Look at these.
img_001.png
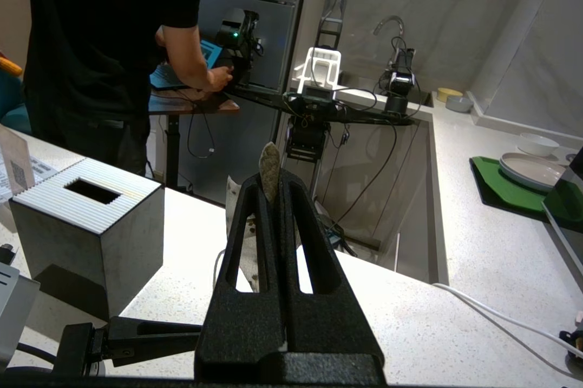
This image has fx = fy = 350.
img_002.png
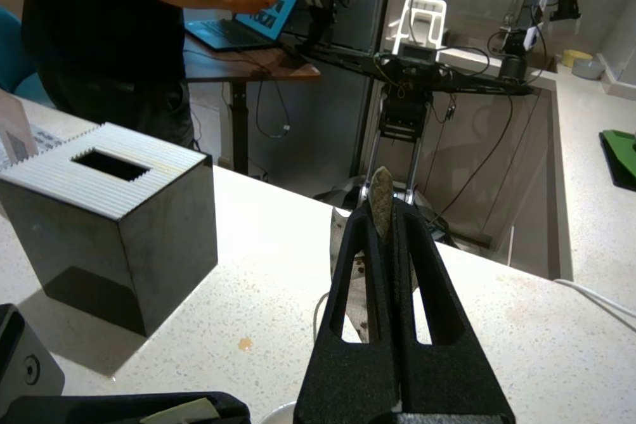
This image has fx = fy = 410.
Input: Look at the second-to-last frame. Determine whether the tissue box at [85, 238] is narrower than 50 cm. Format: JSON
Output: {"answer": true}
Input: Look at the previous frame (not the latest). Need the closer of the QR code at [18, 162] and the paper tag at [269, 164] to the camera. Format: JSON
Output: {"answer": "paper tag"}
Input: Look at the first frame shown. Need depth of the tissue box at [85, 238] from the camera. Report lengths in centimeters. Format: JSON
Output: {"answer_cm": 39.3}
